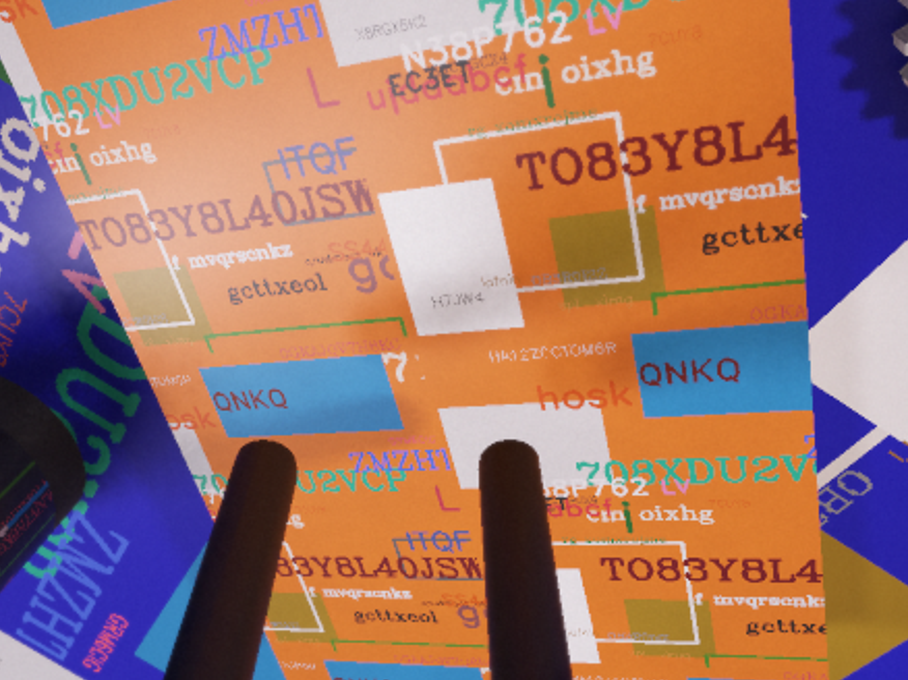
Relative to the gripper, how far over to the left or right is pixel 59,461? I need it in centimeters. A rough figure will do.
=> left by 10cm
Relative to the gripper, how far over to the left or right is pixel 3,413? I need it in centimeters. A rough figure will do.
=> left by 11cm
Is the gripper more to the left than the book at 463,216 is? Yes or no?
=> yes
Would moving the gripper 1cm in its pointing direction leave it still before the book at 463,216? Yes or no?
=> yes
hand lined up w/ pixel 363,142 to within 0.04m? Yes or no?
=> no
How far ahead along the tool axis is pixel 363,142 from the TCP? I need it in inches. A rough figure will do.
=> about 1in
